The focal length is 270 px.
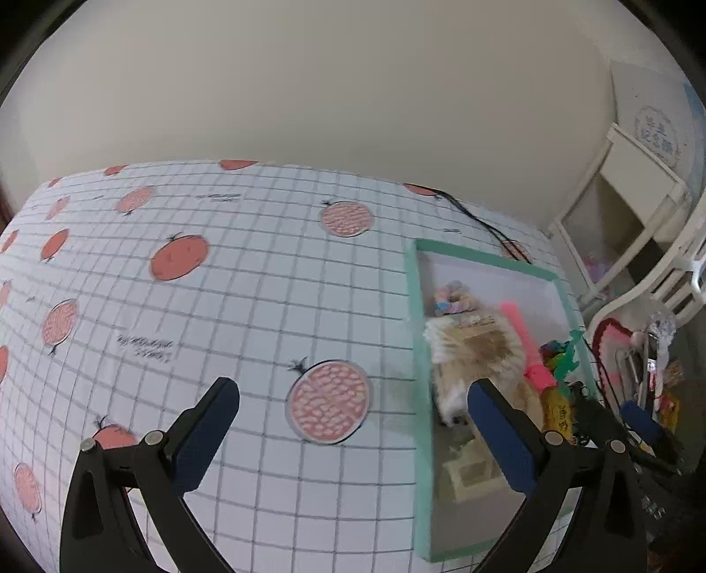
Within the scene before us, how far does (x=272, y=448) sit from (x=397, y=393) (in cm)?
10.8

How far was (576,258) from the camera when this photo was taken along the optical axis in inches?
15.15

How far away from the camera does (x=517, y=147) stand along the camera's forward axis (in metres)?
0.329

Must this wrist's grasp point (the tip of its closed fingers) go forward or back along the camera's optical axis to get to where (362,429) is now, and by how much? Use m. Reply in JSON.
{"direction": "forward", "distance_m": 0.058}

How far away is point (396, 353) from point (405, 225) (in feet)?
0.569

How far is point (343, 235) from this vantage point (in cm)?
29.6

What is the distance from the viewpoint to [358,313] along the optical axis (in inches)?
9.62

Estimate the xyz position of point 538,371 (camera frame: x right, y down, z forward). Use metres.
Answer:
(0.171, 0.068, 0.198)

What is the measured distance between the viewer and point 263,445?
16.8 cm

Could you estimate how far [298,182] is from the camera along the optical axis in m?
0.341

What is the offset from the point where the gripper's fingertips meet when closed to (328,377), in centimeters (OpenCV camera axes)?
(-1.8, 2.8, 7.7)

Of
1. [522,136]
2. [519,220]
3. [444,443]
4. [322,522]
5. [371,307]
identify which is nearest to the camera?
[322,522]

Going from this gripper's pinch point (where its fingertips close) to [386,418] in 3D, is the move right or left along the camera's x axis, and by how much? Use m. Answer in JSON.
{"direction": "right", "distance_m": 0.027}

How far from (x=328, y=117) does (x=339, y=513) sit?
1.445ft

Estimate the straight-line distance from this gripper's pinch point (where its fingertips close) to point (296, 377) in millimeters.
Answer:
89

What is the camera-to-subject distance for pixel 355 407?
19.7 cm

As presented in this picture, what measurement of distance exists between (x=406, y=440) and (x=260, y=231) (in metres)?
0.252

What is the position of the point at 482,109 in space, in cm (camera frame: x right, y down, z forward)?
(19.1, -27.4, 28.9)

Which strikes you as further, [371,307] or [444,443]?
[371,307]

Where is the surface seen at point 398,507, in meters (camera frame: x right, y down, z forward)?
(0.035, 0.157, 0.156)

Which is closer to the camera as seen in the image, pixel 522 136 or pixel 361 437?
pixel 361 437

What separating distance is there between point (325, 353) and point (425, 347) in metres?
0.082

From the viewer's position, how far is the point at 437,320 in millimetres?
194

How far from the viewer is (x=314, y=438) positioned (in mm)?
179

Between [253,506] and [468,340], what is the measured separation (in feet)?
0.643

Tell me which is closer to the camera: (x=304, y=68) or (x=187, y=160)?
(x=304, y=68)

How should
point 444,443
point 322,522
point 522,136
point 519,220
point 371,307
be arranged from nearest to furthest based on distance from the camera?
point 322,522 → point 444,443 → point 371,307 → point 522,136 → point 519,220
